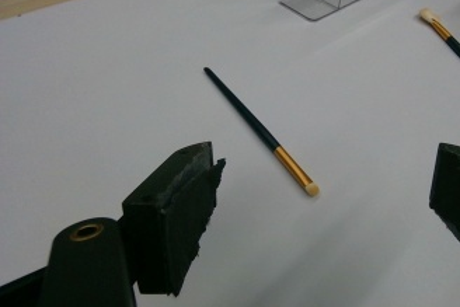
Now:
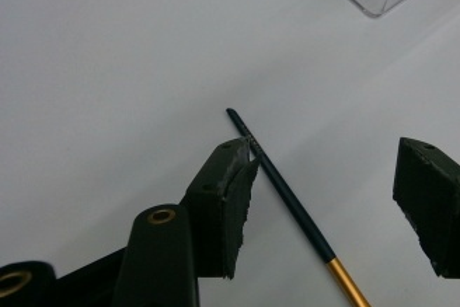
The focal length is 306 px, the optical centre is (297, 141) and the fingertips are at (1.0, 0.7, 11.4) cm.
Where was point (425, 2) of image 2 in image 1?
[350, 13]
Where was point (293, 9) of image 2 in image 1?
[255, 18]
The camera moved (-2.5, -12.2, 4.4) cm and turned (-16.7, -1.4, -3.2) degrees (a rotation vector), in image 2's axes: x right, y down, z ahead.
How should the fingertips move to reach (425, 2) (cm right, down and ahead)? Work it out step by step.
Match in image 1: (350, 13)
Lens distortion: small
Corrected for the turn = (350, 13) rotated by (16.7, 1.4, 3.2) degrees = (380, -107)
Parallax in y = -107 − 2 = -109 px
Pixels from centre = -107 − 141 = -248 px
Depth = (focal length × move down − pixels from centre × move ahead) ÷ parallax = (306 × (-12.2) − (-248) × 4.4) ÷ (-109) = (-3733.2 − (-1091.2)) ÷ (-109) = -2642 ÷ (-109) = 24.2 cm
Right of the camera ≈ 10.2 cm
Down from the camera ≈ -11.2 cm
Offset = (right, down, depth) − fingertips = (10.2, -11.2, 24.2) − (1.0, 0.7, 11.4) = (9.2, -11.9, 12.8) cm
Would closing now pinch that exact spot? no
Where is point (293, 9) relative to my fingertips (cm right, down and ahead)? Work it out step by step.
Match in image 1: (255, 18)
Lens distortion: small
Corrected for the turn = (255, 18) rotated by (16.7, 1.4, 3.2) degrees = (266, -105)
Parallax in y = -105 − 9 = -114 px
Pixels from centre = -105 − 141 = -246 px
Depth = (focal length × move down − pixels from centre × move ahead) ÷ parallax = (306 × (-12.2) − (-246) × 4.4) ÷ (-114) = (-3733.2 − (-1082.4)) ÷ (-114) = -2650.8 ÷ (-114) = 23.3 cm
Right of the camera = (x − centre x) × depth ÷ focal length = (293 − 297) × 23.3 ÷ 306 = -0.3 cm
Down from the camera = (y − centre y) × depth ÷ focal length = (9 − 141) × 23.3 ÷ 306 = -10.1 cm
Offset = (right, down, depth) − fingertips = (-0.3, -10.1, 23.3) − (1.0, 0.7, 11.4) = (-1.3, -10.8, 11.9) cm
Would closing now pinch that exact spot? no
